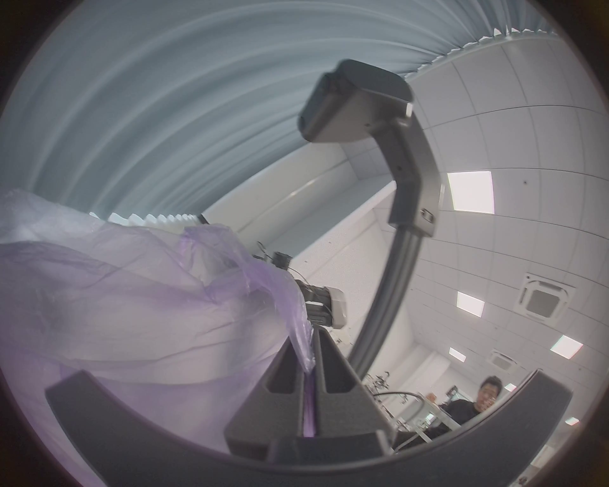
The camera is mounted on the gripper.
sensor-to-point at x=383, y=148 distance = 0.17 meters.
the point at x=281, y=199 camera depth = 2.43 meters.
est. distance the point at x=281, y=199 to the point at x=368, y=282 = 2.07 meters.
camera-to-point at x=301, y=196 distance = 2.49 meters.
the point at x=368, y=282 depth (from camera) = 2.81 meters.
